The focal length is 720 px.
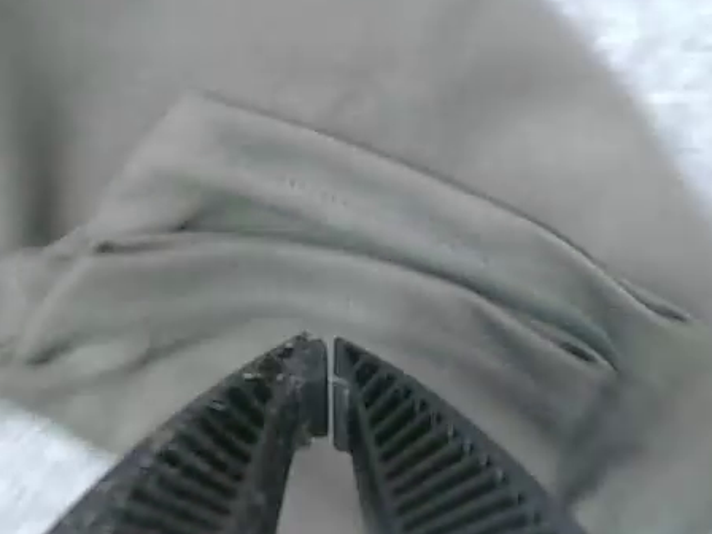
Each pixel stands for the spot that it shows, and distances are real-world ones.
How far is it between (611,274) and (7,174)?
129 millimetres

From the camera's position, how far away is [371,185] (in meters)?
0.150

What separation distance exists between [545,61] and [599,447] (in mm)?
90

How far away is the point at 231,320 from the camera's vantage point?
159 mm

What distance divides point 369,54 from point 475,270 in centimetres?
5.1

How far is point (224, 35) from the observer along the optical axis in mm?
144

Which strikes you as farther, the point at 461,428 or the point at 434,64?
the point at 434,64

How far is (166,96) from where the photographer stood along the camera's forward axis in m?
0.146

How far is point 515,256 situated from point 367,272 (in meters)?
0.032

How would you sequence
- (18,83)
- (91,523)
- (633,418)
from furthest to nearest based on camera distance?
(633,418) → (18,83) → (91,523)

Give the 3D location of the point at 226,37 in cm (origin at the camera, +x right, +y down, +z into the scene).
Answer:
(-2.6, -4.6, 14.4)

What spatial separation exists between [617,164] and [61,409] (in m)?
0.134

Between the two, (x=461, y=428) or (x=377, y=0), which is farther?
(x=377, y=0)

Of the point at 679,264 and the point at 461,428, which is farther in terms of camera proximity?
the point at 679,264

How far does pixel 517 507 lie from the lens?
0.091m

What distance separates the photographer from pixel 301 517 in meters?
0.174

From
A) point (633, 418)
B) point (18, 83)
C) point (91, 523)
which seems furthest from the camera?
point (633, 418)

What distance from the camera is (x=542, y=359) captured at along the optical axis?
0.163m

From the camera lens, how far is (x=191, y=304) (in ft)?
0.515

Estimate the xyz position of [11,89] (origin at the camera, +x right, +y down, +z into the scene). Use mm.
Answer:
(-67, -35, 143)

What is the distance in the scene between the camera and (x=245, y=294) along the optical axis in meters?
0.157

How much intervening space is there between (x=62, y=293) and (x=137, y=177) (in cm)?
3.0

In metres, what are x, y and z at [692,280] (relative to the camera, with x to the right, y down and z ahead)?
(0.076, 0.003, 0.163)
